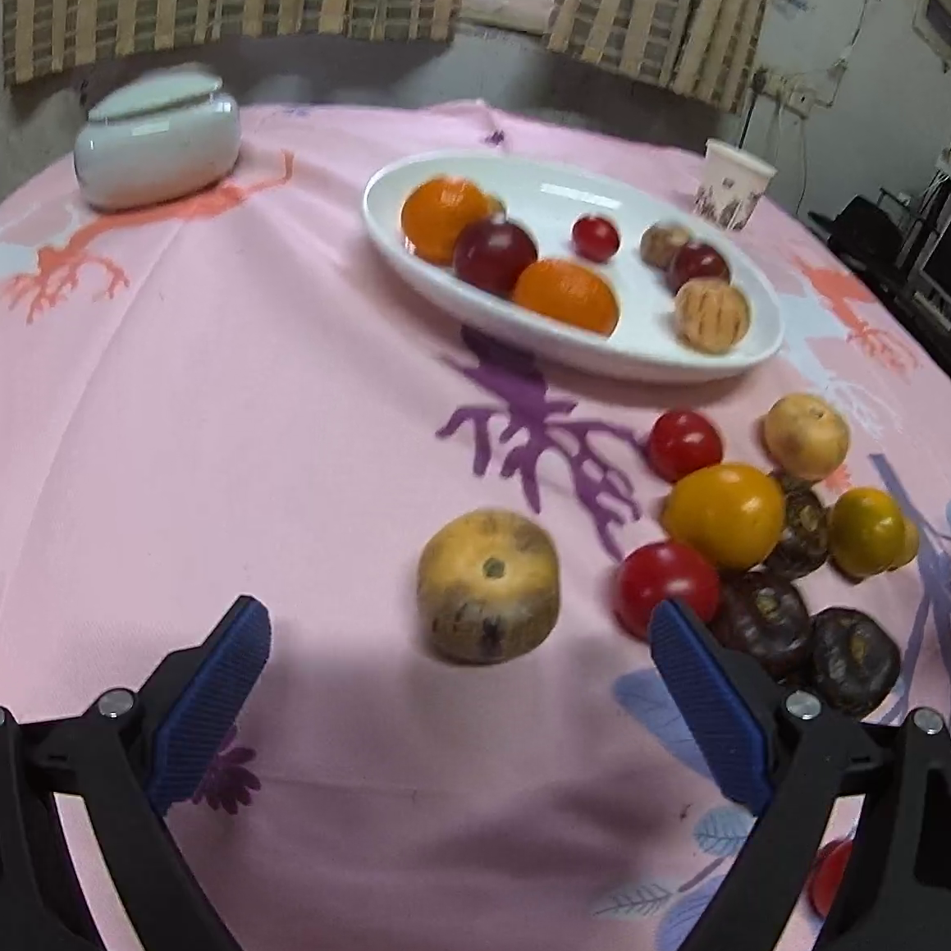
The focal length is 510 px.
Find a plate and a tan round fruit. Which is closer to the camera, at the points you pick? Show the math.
Plate: at (546, 199), depth ≈ 33.2 cm
Tan round fruit: at (487, 573), depth ≈ 12.2 cm
Compare the depths: 12.2 < 33.2
Answer: tan round fruit
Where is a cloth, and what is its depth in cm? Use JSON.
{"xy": [109, 429], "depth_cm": 15.5}
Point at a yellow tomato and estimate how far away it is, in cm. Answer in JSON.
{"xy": [729, 510], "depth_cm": 14.4}
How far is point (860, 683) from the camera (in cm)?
11.6
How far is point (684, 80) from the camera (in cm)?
66.9
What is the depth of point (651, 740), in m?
0.122
